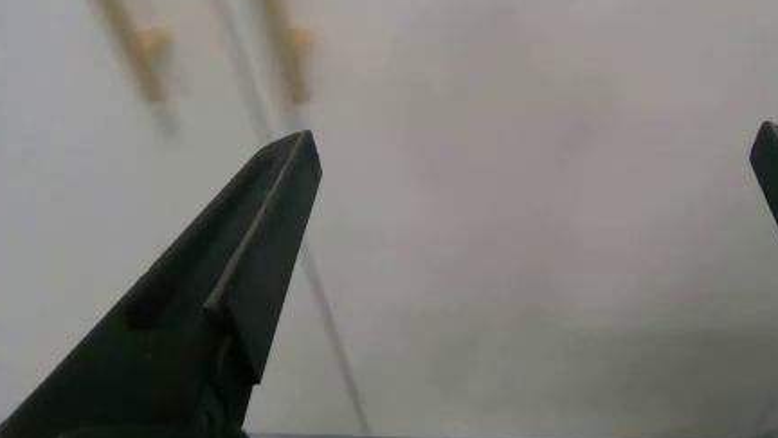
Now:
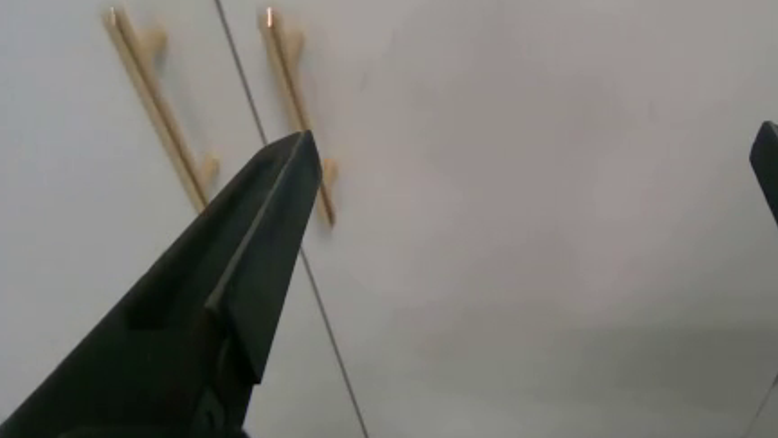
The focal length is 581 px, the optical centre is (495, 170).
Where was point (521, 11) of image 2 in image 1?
out of view
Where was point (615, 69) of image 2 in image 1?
out of view
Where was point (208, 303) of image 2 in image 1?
on the gripper
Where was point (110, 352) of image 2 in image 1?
on the gripper
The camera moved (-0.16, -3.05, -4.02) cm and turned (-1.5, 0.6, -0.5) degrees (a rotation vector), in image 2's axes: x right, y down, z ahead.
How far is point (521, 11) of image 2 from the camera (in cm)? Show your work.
Same point in image 1: out of view, so can't triangulate
Estimated depth: about 27.0 cm
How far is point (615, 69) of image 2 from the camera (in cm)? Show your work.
Same point in image 1: out of view, so can't triangulate
Estimated depth: about 29.2 cm
